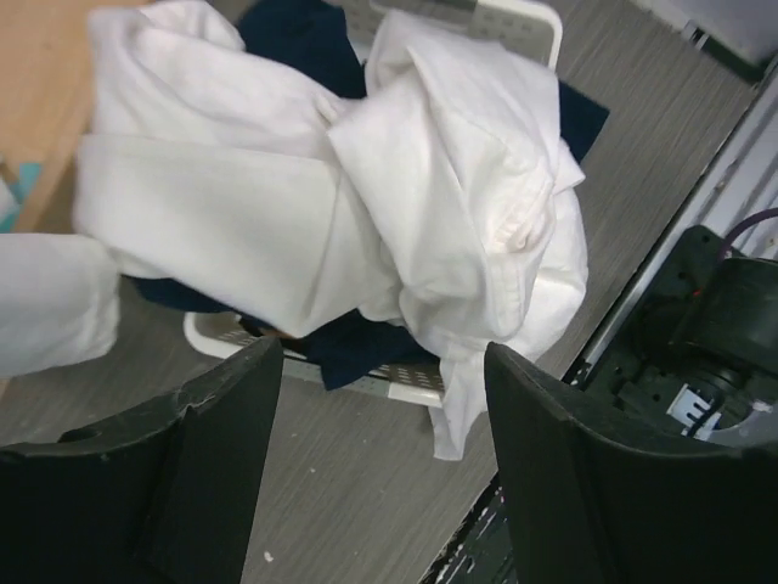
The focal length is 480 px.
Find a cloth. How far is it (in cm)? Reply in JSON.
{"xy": [422, 230], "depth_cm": 23.1}
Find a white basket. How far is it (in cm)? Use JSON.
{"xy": [528, 27], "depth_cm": 34.7}
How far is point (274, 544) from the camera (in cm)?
39.5
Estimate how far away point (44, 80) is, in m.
0.400
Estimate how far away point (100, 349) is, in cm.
23.9
